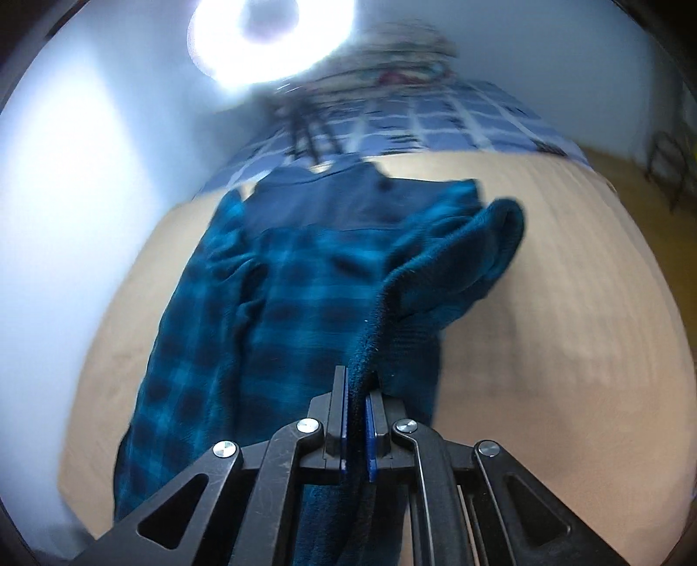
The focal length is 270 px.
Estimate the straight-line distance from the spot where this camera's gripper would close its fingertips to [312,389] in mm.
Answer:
101

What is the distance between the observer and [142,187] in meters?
0.43

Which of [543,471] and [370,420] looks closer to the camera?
[370,420]

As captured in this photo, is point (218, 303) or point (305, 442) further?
point (218, 303)

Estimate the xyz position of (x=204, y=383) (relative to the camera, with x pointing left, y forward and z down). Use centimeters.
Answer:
(14.3, 23.0, 7.9)

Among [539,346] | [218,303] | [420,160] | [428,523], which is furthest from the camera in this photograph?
[420,160]

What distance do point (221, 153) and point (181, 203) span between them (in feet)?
0.74

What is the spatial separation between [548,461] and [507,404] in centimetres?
6.5

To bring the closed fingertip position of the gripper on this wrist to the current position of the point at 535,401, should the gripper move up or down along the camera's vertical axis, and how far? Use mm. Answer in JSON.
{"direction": "down", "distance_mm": 43}

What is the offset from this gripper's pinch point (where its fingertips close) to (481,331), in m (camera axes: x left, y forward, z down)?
(-0.114, 0.086, -0.012)

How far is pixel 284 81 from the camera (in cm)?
75.5

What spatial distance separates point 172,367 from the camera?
245 mm

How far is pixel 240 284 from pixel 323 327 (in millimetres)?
109

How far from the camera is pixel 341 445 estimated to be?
74 millimetres

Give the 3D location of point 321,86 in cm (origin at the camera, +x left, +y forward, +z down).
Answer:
(10.4, 76.2, -80.8)

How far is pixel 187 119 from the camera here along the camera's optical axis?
19.67 inches

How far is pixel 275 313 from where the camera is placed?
0.27m

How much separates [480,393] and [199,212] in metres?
0.59

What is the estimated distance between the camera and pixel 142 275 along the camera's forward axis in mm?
424

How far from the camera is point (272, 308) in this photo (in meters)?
0.28

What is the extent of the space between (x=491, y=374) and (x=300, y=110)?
20.91 inches

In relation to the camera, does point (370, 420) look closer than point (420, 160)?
Yes

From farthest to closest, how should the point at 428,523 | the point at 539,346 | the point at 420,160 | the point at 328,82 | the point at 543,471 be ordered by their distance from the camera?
1. the point at 328,82
2. the point at 420,160
3. the point at 539,346
4. the point at 543,471
5. the point at 428,523

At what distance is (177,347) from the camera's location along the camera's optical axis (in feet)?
0.84

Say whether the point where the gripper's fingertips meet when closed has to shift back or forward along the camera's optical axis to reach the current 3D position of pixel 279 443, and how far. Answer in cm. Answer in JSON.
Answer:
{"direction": "back", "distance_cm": 6.0}

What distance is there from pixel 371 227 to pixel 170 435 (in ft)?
1.05

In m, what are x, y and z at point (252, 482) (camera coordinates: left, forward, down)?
(0.028, 0.062, 0.052)
